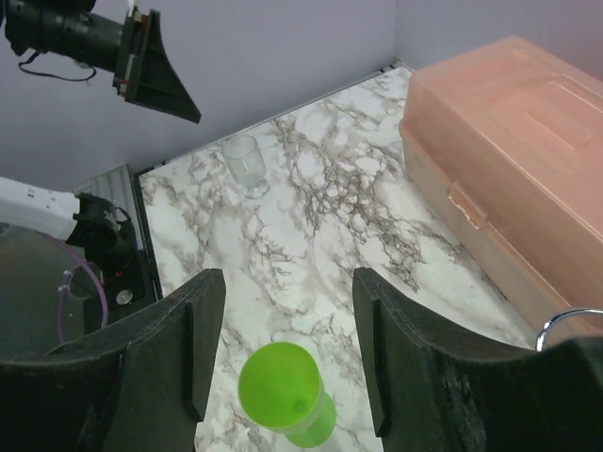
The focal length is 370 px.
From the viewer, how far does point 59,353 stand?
6.9 centimetres

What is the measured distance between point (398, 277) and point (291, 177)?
1.011 ft

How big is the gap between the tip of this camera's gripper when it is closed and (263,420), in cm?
25.3

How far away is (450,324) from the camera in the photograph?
8.9 cm

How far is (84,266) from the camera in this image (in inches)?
26.32

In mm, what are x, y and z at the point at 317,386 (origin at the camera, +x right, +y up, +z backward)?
(13, -152, -354)

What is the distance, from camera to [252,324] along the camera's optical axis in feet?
1.914

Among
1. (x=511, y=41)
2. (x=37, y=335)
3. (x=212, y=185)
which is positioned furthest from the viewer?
(x=212, y=185)

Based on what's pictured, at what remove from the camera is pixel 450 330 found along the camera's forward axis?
8.4 cm

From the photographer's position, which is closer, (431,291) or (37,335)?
(431,291)

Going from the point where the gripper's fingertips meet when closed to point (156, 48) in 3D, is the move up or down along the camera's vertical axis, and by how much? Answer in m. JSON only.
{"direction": "up", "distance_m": 0.215}

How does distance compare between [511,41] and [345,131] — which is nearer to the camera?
[511,41]

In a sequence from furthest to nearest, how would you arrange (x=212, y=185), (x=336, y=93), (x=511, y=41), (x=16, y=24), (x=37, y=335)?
(x=336, y=93) > (x=212, y=185) > (x=37, y=335) > (x=511, y=41) > (x=16, y=24)

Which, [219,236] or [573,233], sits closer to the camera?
[573,233]

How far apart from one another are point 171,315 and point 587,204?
1.372 ft

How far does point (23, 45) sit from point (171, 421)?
1.519ft

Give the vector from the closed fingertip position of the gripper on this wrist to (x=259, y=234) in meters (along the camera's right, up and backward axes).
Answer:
(-0.077, 0.008, -0.541)

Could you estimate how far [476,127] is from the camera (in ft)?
1.520

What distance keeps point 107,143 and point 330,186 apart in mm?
523

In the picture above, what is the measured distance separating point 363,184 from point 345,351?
328mm

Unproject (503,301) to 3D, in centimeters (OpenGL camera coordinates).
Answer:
(29.1, -10.8, -53.5)

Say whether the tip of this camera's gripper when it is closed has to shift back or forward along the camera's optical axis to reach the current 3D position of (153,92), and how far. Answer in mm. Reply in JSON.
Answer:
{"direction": "forward", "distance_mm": 271}

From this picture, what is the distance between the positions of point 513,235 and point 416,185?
0.255m

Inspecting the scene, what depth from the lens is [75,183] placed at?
87.0 cm

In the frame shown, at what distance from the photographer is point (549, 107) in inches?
18.02

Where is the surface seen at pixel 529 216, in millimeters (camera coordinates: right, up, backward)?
(255, 13, -414)

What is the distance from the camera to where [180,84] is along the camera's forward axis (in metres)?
0.430
